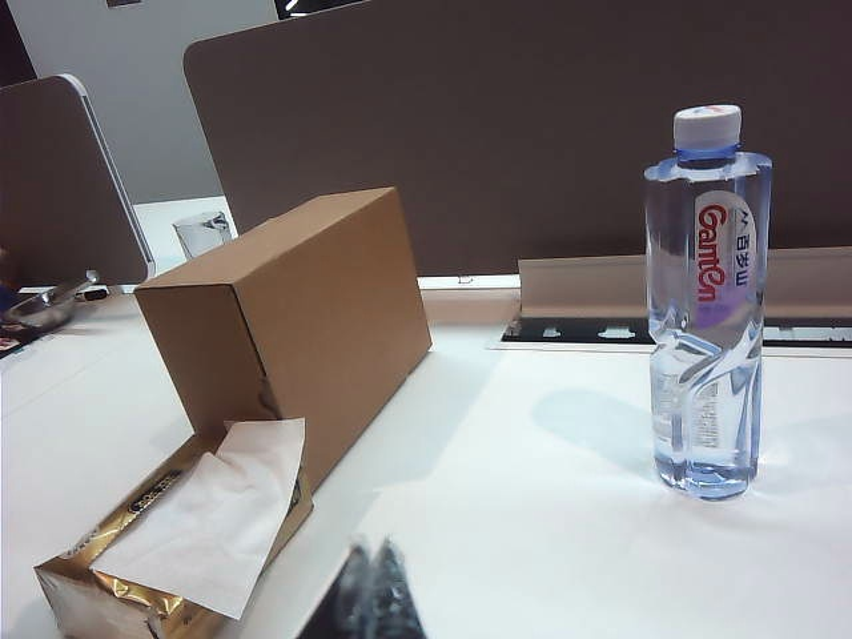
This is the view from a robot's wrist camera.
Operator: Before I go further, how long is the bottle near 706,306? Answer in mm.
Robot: 235mm.
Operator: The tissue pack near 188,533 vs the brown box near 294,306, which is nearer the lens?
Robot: The tissue pack.
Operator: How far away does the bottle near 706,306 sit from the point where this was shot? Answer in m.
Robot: 0.328m.
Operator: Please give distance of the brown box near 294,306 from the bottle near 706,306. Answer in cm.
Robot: 26.5cm.
